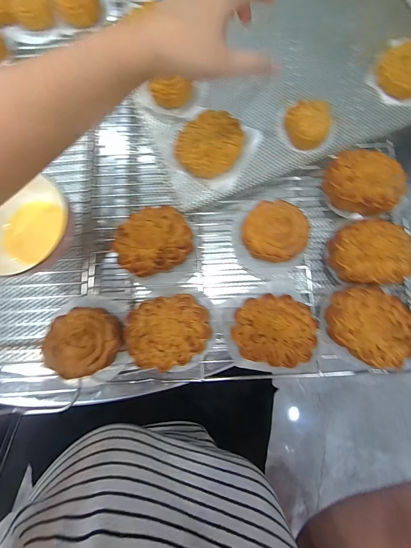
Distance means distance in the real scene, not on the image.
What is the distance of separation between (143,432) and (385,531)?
0.250 meters

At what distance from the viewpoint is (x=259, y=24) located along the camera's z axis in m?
0.387

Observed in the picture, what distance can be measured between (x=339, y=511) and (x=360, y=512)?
0.028 metres

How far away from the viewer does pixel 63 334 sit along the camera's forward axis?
29.6cm

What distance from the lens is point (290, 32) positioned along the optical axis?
15.22 inches

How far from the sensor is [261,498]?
283mm

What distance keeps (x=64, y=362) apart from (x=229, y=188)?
0.866ft

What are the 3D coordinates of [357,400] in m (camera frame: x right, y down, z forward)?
(0.524, 0.427, 0.965)

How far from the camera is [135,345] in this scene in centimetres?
29.3

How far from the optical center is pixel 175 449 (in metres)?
0.297

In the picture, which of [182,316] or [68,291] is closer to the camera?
[182,316]

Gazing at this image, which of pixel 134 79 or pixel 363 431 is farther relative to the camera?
pixel 363 431

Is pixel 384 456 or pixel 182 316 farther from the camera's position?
pixel 384 456

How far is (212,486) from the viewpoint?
10.81 inches

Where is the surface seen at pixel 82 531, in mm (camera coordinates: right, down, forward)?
(-77, 162, 199)

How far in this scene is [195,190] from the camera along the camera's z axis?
34.7 cm

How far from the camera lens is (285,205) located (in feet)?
0.996

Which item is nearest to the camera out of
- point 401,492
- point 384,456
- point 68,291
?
point 401,492

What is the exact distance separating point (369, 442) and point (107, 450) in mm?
1018

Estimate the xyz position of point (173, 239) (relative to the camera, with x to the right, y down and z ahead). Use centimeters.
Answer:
(-3.4, -4.1, 30.4)

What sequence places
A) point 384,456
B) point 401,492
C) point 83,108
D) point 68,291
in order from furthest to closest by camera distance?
point 384,456 > point 68,291 > point 401,492 > point 83,108

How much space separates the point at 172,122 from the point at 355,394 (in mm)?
1029

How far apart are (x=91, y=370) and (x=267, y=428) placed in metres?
0.401
